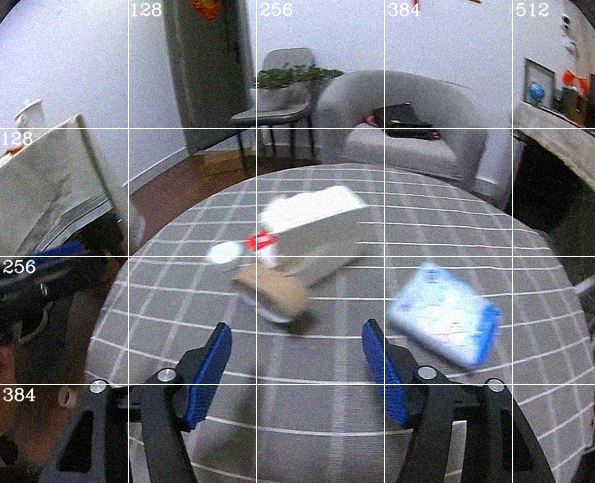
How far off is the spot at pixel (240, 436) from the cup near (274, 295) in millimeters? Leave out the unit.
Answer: 87
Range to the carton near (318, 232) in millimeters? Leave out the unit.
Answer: 172
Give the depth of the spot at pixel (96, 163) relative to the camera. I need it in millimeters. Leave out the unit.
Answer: 476
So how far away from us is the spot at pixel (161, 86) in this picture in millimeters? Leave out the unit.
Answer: 1672
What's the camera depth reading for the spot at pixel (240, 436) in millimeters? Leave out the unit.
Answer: 106
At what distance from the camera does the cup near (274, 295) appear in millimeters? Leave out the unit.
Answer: 144
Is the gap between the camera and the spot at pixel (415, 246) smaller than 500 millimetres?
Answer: yes
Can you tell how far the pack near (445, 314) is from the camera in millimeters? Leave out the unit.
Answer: 139
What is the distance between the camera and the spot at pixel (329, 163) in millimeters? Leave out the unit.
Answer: 1071
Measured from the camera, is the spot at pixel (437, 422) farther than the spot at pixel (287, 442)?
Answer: no
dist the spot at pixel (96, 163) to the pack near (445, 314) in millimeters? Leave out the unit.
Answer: 748
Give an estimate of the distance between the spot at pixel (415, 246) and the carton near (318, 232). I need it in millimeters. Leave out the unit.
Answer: 107
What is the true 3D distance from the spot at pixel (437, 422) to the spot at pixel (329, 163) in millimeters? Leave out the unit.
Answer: 1101
